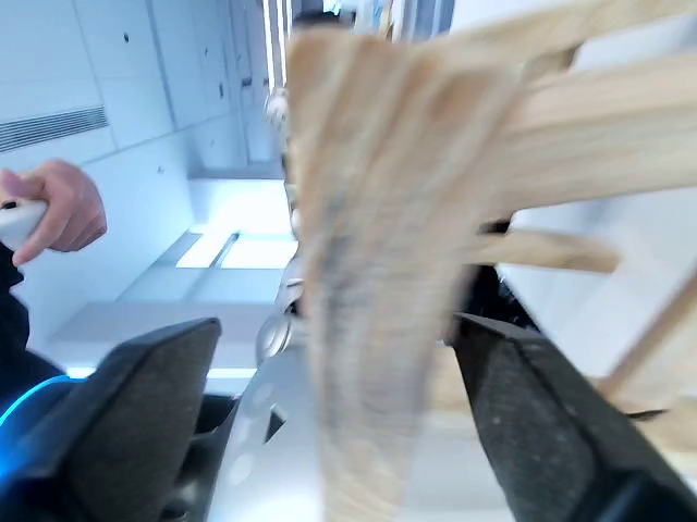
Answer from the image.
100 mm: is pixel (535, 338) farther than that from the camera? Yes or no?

no

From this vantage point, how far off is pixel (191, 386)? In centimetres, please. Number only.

8.5

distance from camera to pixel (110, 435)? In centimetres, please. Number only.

5.6

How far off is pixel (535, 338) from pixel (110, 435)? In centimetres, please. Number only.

8.3

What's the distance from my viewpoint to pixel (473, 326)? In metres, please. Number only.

0.079

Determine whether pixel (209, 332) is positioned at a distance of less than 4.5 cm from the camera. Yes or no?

no

